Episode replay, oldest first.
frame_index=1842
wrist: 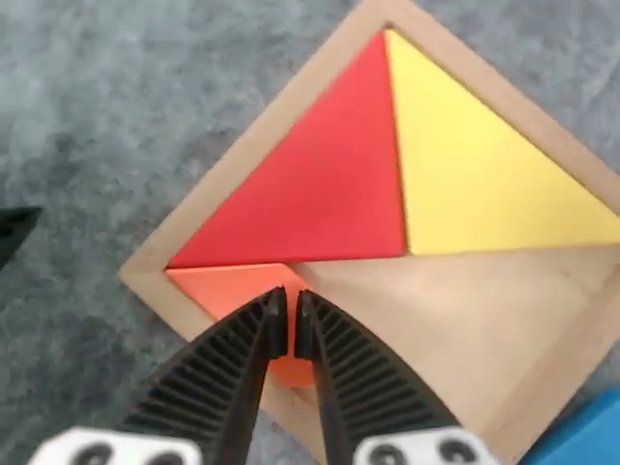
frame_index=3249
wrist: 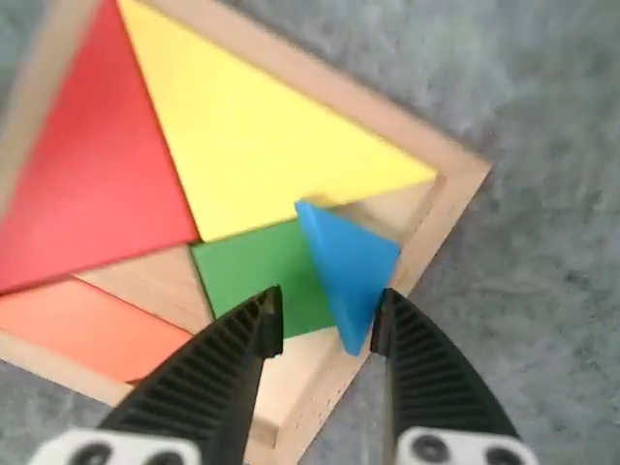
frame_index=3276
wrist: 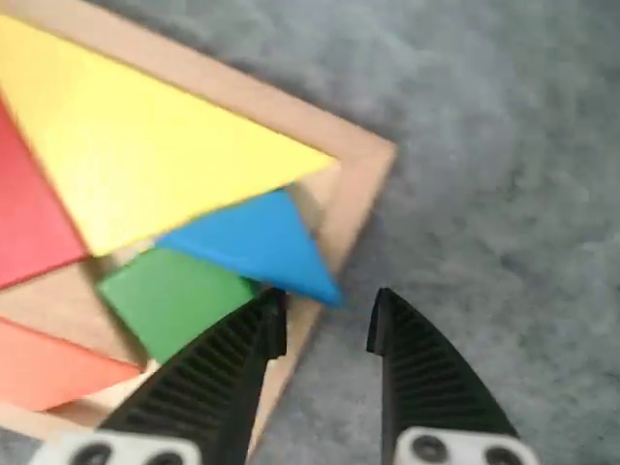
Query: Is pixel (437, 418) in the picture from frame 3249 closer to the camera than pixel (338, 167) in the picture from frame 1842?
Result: Yes
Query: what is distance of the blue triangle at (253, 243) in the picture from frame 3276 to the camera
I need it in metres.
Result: 0.114
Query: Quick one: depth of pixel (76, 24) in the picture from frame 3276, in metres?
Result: 0.104
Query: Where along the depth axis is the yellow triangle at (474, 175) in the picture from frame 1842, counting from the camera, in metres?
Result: 0.131
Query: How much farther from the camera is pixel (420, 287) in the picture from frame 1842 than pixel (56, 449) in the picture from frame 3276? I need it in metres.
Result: 0.062
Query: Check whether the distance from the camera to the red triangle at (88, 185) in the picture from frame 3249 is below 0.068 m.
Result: No
